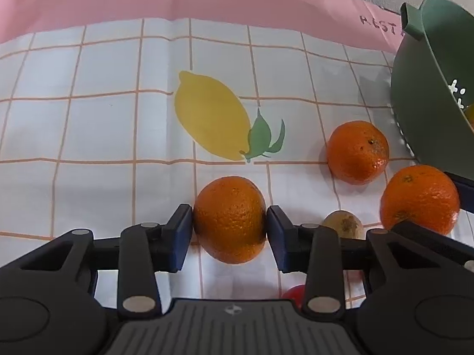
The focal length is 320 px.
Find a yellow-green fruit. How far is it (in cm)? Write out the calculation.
Position in the image: (208, 110)
Edge pixels: (174, 107), (250, 126)
Apparent span = √((250 − 174)² + (126 − 107)²) = 78 px
Actual span ≈ 5.3 cm
Depth = focal length × actual span ÷ apparent span = 320 × 5.3 ÷ 78 = 21.7 cm
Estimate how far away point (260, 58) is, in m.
0.244
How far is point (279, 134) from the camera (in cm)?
21.9
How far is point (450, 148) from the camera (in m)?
0.186
